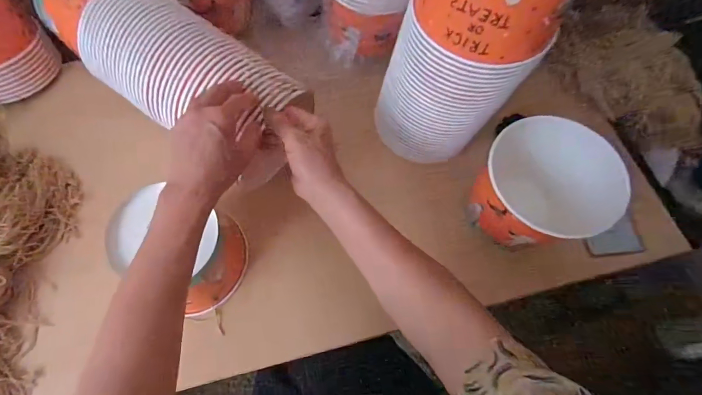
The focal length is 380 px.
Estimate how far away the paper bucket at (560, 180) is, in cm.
51.0
